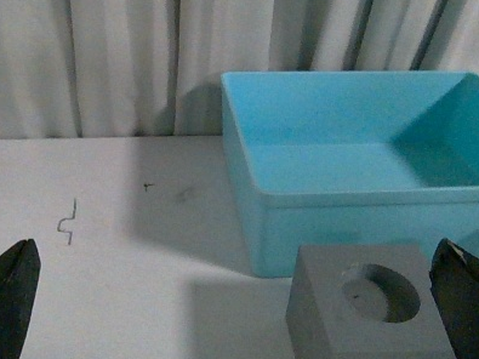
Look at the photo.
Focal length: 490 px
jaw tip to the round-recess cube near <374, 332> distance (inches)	9.1
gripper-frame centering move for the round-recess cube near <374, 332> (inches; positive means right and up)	[4.2, -6.7]
